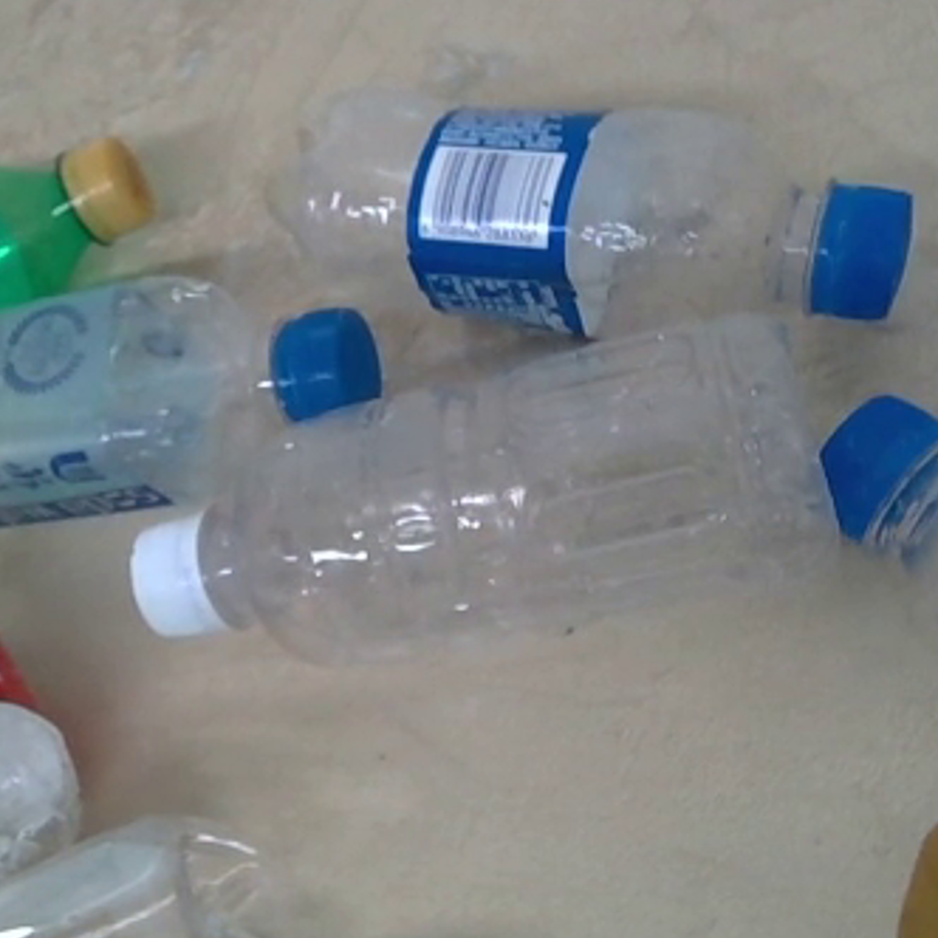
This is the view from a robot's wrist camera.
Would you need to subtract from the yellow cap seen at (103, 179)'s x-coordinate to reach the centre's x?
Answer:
no
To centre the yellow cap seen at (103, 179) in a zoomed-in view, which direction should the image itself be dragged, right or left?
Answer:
right
